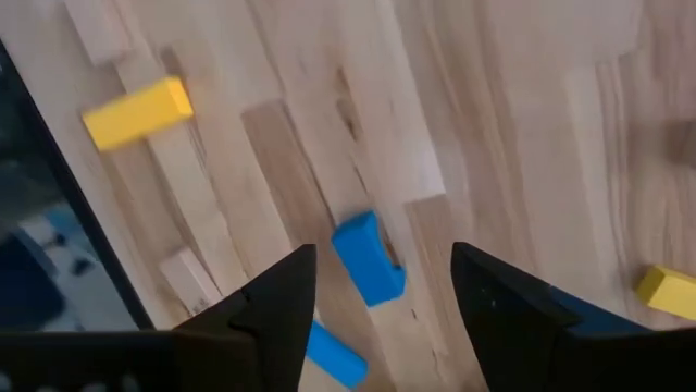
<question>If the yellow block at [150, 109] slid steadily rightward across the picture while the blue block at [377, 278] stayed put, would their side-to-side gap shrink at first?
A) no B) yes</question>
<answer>B</answer>
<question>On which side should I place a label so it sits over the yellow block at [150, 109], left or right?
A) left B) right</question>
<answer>A</answer>
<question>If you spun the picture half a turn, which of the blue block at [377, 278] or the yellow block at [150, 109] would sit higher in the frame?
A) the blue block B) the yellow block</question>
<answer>A</answer>
